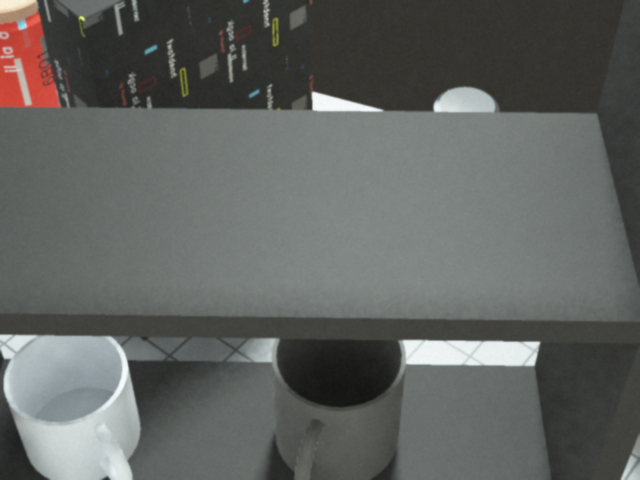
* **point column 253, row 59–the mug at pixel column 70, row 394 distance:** 0.287 meters.
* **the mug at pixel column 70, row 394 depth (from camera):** 0.820 meters.
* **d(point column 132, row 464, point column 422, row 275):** 0.322 meters.
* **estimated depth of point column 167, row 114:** 0.654 meters.
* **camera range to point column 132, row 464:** 0.784 meters.
